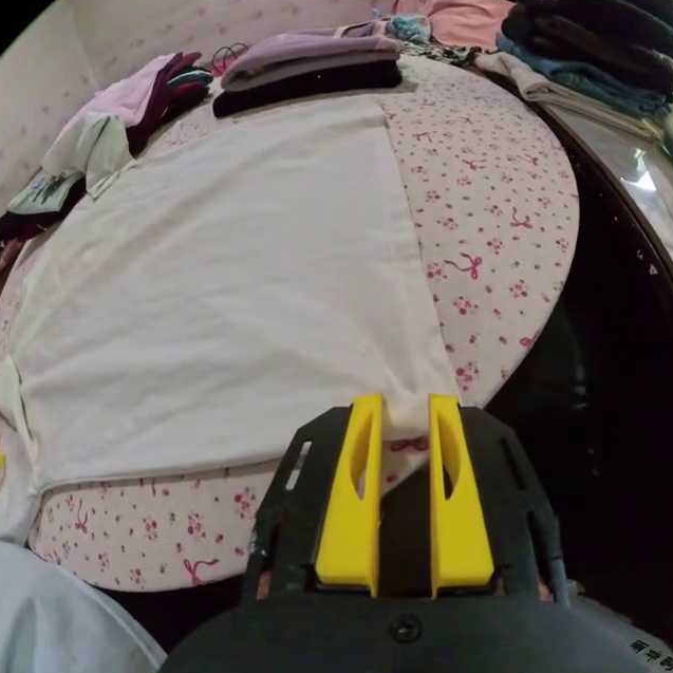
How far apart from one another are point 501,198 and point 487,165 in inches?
2.83

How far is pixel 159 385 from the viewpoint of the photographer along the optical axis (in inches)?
9.58

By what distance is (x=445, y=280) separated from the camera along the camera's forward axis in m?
0.240

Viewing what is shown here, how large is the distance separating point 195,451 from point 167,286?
0.584 ft

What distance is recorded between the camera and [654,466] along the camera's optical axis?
0.791ft

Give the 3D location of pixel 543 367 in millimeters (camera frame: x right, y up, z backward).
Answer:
(535, -60, -647)

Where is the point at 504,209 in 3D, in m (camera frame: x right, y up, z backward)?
(0.169, 0.145, -0.275)

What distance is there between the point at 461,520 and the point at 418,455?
4.90 inches

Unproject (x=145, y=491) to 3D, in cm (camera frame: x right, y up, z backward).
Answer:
(-16.9, -11.8, -20.6)

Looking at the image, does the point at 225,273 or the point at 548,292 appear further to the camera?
the point at 225,273

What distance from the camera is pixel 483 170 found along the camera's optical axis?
0.313 meters

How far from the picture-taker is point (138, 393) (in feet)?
0.800

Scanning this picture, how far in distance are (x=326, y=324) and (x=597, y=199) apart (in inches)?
17.18

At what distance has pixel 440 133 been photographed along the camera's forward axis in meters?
0.369

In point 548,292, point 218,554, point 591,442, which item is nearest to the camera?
point 218,554

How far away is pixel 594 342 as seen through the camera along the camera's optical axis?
47.0 centimetres

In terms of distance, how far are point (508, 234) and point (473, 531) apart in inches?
11.32

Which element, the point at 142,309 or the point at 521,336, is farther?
the point at 142,309

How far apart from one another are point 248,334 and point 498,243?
9.38 inches

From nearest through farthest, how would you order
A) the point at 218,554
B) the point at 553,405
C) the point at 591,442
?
the point at 218,554, the point at 591,442, the point at 553,405

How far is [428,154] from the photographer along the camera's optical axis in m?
0.340

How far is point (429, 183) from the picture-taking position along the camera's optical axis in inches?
12.14

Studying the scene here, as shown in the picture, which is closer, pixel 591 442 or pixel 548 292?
pixel 548 292
